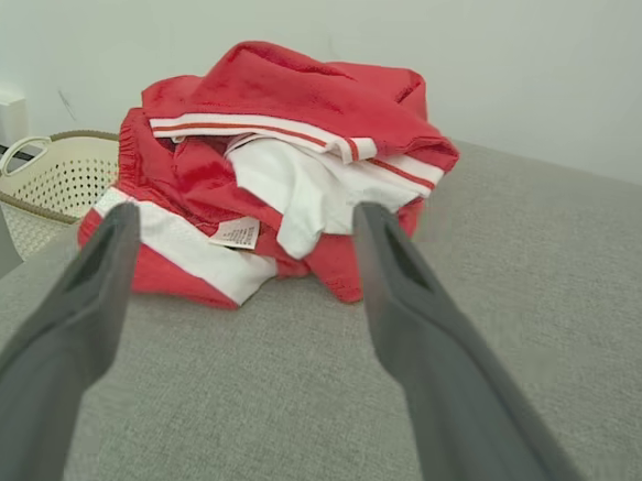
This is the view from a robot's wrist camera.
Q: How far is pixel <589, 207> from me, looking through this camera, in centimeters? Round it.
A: 41 cm
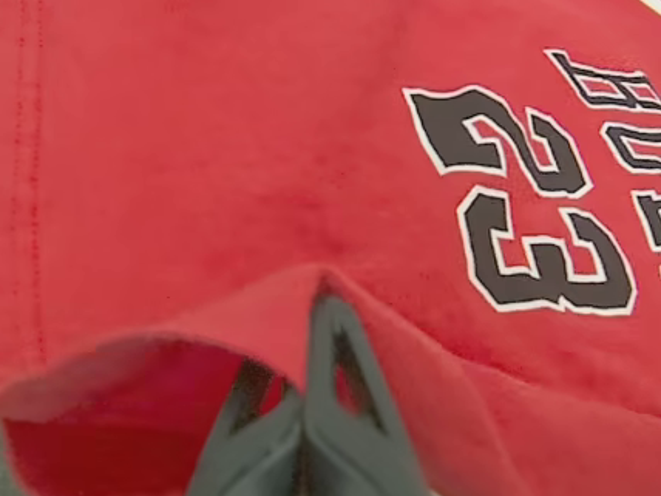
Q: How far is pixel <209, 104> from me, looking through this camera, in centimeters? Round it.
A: 21 cm
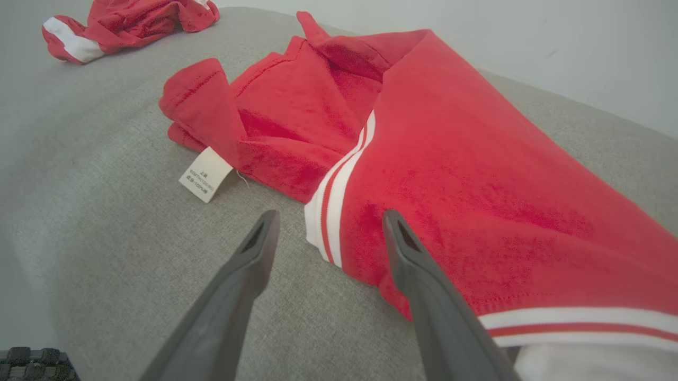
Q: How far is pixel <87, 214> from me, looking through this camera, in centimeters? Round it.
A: 18 cm
